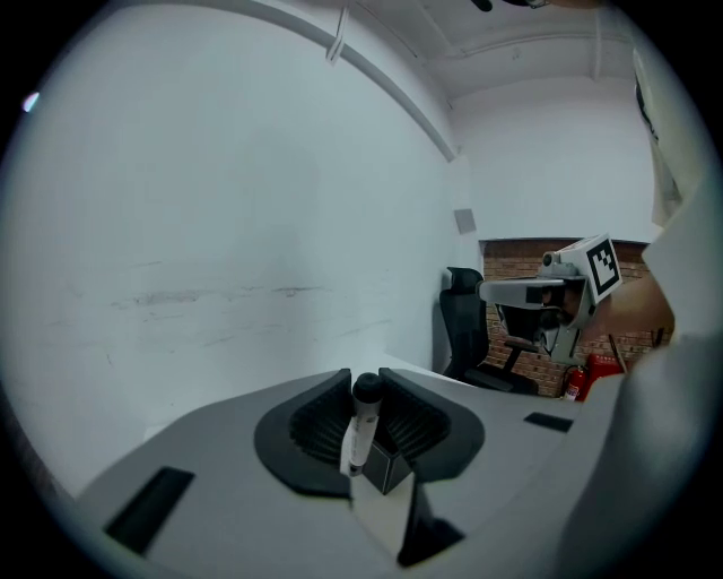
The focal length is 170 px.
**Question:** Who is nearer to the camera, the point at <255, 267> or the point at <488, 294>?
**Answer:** the point at <488, 294>

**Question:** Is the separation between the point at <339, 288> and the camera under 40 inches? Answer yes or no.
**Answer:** yes

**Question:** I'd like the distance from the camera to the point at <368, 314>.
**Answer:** 23.6 inches

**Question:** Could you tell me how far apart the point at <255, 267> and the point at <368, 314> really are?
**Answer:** 15.5 inches

